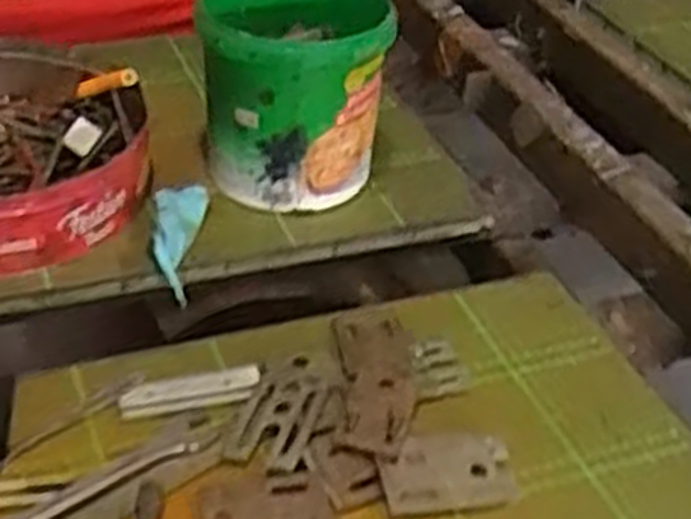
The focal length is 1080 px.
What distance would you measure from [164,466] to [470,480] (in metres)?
0.200

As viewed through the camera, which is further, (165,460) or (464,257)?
(464,257)

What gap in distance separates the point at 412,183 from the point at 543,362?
0.841 feet

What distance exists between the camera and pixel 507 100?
1.085 meters

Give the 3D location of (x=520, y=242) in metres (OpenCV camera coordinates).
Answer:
(0.167, -0.016, 1.041)

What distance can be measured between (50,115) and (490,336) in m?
0.450

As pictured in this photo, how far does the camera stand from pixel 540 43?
122.5cm

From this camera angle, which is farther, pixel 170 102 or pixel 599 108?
pixel 599 108

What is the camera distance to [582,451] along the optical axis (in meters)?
0.752

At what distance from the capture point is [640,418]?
0.781 m

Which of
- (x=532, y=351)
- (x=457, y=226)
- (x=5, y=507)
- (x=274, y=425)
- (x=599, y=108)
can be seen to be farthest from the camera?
(x=599, y=108)

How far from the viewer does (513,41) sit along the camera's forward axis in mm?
1266

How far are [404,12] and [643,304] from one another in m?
0.464

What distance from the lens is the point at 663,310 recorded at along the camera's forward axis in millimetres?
900

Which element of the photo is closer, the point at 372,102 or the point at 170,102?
the point at 372,102

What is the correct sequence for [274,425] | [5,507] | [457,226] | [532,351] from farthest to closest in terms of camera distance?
[457,226], [532,351], [274,425], [5,507]

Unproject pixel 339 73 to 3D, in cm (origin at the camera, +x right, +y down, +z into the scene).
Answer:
(-0.5, -14.6, 85.0)

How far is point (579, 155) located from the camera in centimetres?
98.1

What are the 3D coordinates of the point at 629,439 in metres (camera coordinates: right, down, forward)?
(0.198, 0.125, 0.763)

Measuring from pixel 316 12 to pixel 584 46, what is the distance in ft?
1.053

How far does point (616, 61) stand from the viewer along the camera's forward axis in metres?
1.117

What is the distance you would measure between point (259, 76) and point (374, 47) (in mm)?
94

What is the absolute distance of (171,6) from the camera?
4.022 feet
